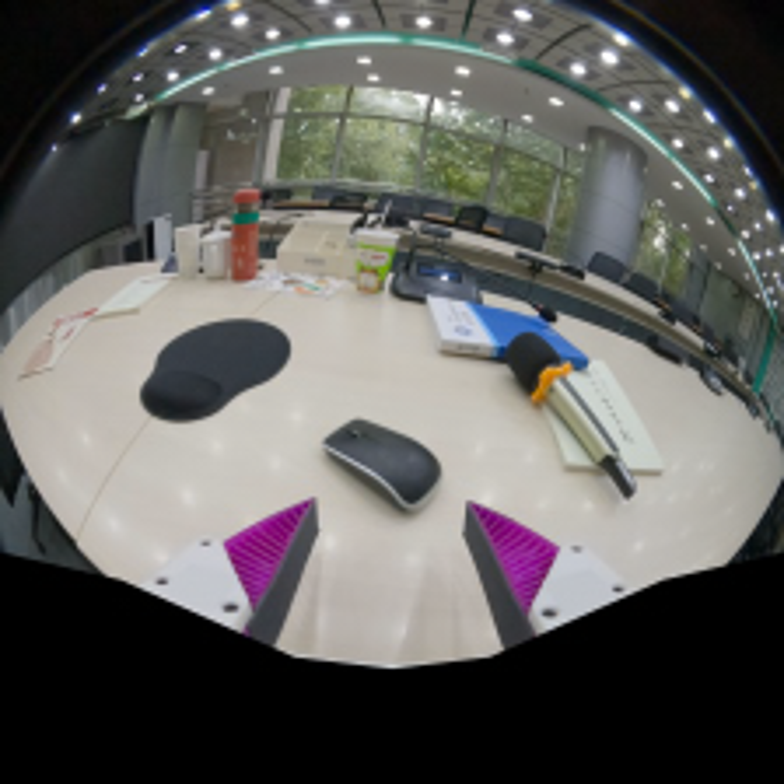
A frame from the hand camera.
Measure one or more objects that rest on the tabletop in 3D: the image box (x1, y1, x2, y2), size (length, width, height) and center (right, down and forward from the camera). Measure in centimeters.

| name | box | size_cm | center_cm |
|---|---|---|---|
| black computer mouse | [322, 420, 441, 511] | [9.9, 5.5, 2.8] | [-0.8, 6.3, 26.3] |

